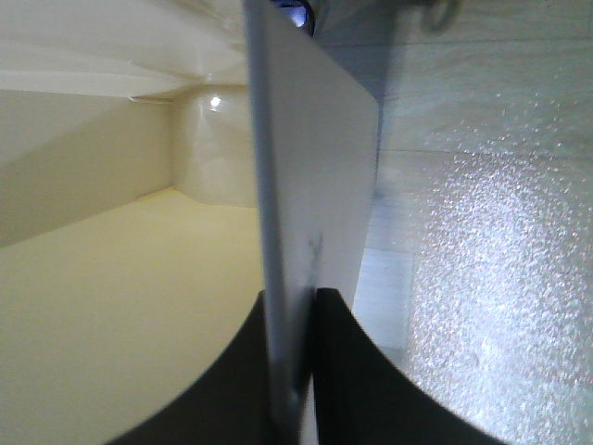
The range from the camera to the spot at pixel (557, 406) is 0.552m.
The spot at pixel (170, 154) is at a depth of 0.564m.
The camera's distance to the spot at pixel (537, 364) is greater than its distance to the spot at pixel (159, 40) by 0.334m.
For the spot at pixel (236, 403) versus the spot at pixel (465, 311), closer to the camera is the spot at pixel (236, 403).
